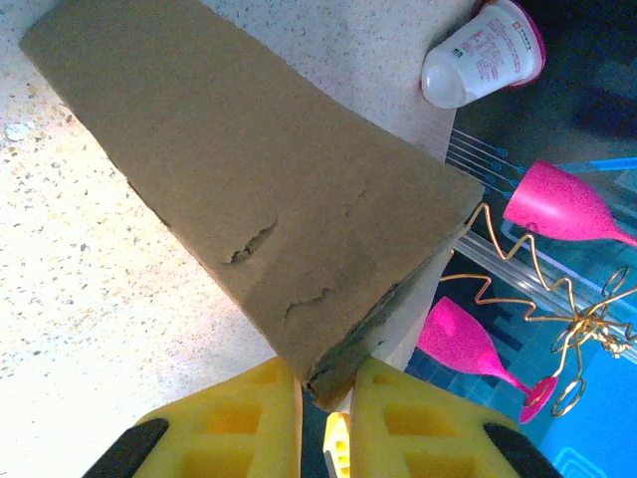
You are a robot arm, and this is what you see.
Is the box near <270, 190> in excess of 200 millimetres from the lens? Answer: No
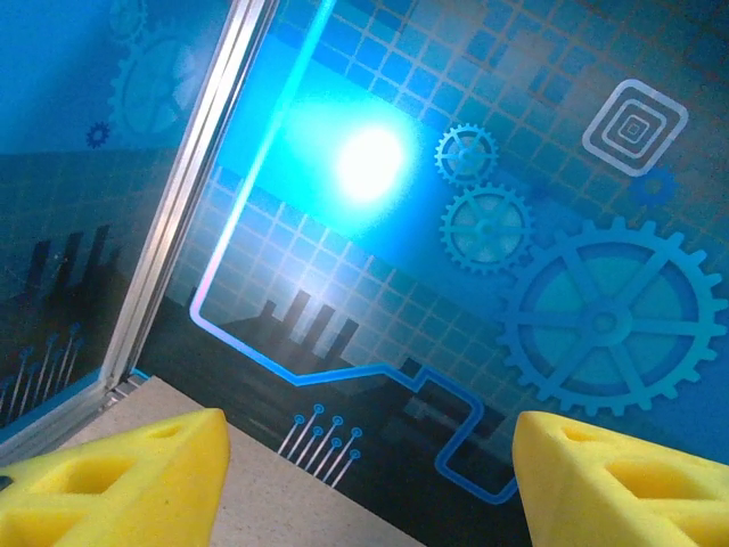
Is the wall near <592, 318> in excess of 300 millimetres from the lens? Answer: Yes
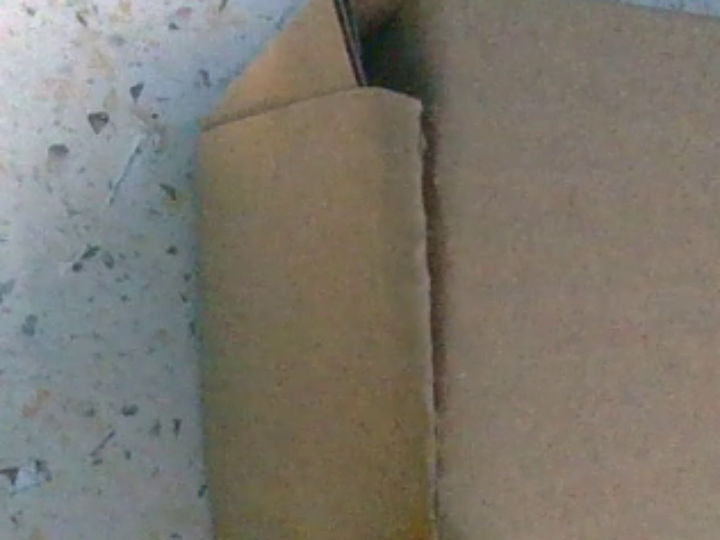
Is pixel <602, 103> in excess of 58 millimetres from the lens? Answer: Yes
